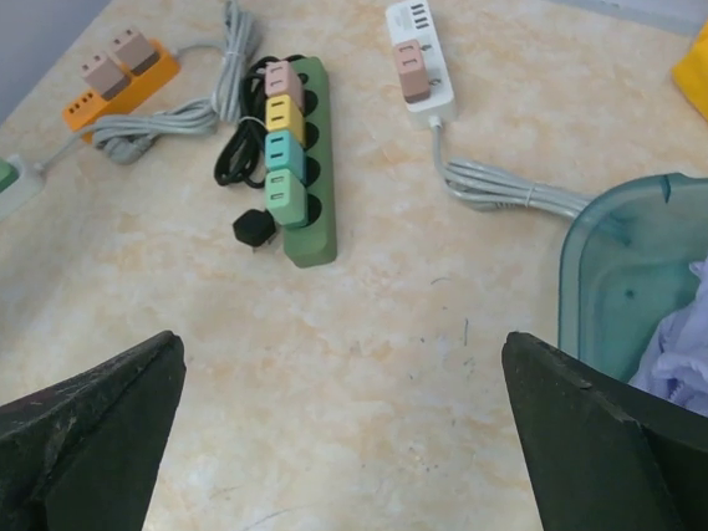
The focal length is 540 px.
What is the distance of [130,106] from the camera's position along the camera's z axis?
2.306ft

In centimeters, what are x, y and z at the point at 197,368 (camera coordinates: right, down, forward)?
(-15.5, 10.2, 53.5)

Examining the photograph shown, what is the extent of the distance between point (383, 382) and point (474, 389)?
0.260ft

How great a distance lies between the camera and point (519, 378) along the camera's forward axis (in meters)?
0.13

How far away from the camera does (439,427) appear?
0.45m

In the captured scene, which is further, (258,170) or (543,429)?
(258,170)

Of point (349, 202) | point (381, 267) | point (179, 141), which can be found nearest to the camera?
point (381, 267)

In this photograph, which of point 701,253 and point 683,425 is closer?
point 683,425

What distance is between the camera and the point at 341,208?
1.833ft

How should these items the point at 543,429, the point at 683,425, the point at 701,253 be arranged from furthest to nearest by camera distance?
the point at 701,253
the point at 543,429
the point at 683,425

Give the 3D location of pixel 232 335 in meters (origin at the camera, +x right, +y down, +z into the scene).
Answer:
(-0.121, 0.069, 0.539)

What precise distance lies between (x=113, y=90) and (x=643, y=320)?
0.65 m

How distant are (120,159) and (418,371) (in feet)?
1.48

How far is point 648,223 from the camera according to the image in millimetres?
413

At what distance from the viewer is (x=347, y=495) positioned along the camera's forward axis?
0.45m

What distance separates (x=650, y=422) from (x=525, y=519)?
1.238ft

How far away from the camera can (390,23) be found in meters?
0.60

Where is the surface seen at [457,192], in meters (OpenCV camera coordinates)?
(0.096, -0.068, 0.500)

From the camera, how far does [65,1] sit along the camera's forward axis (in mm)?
807

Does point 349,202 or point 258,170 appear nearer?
point 349,202

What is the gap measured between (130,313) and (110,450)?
0.52 meters

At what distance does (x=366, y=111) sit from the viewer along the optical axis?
59.8cm

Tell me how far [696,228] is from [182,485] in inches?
19.35
